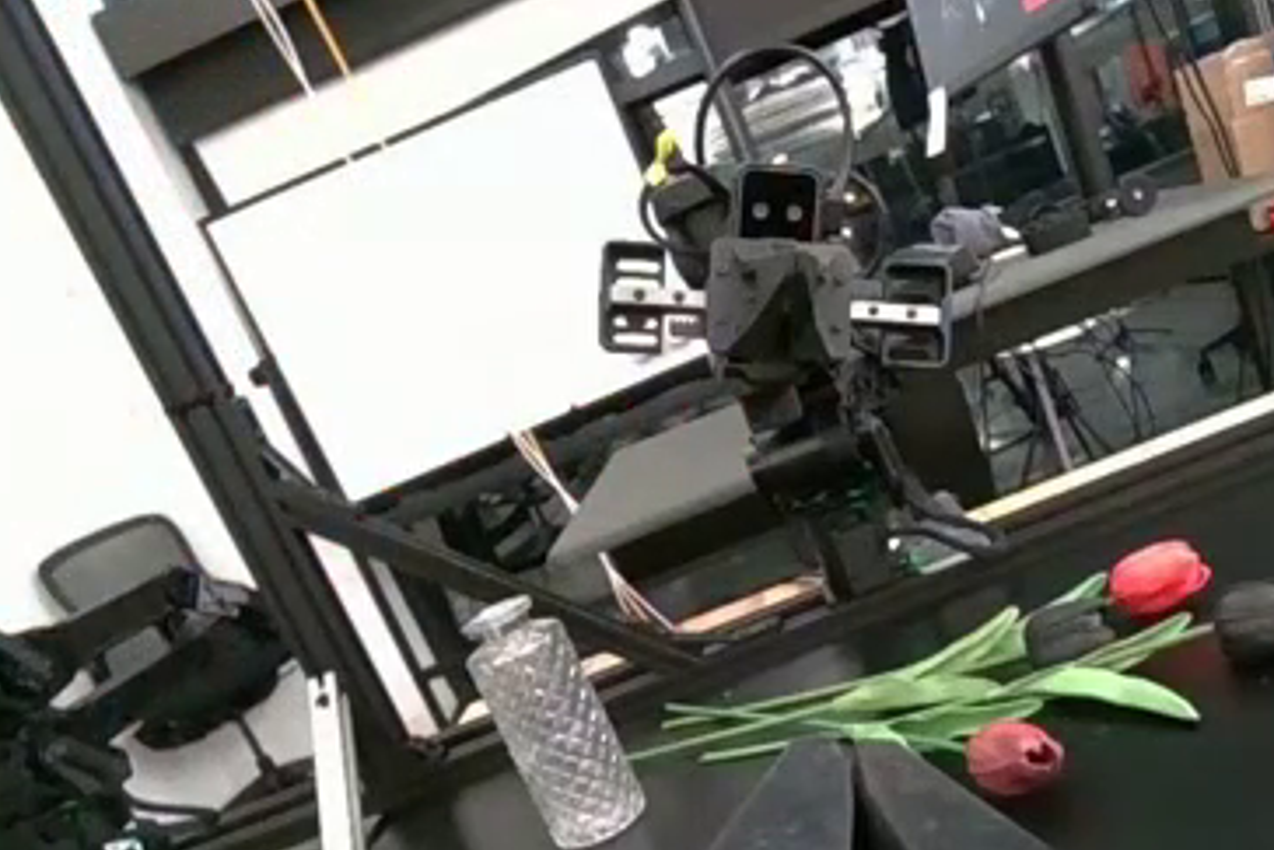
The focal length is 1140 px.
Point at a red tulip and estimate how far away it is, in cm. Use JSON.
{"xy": [1013, 760], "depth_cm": 46.4}
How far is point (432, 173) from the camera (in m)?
3.239
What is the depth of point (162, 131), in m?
3.493
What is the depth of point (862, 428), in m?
0.721
